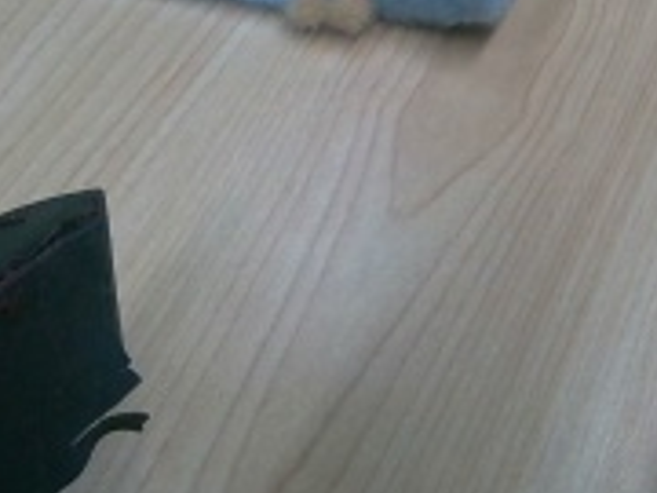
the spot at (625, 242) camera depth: 0.13 m
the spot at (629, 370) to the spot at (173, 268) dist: 0.08 m
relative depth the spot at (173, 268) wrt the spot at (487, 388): 0.02 m
